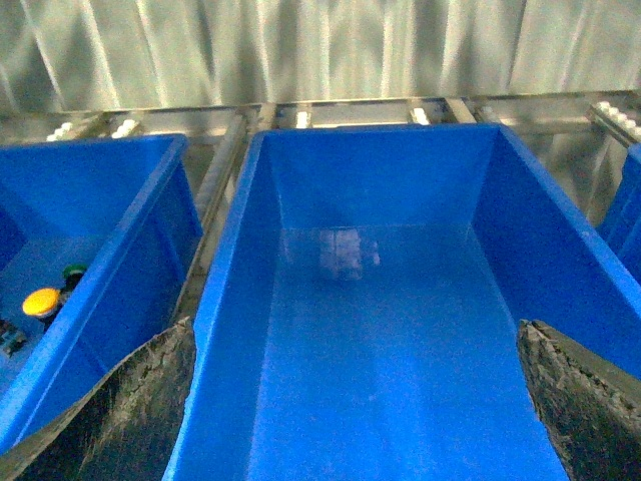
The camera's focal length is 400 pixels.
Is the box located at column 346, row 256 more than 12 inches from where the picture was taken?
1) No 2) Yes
2) Yes

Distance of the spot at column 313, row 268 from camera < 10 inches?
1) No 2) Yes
1) No

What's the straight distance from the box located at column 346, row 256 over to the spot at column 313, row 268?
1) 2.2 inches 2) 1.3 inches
1) 2.2 inches

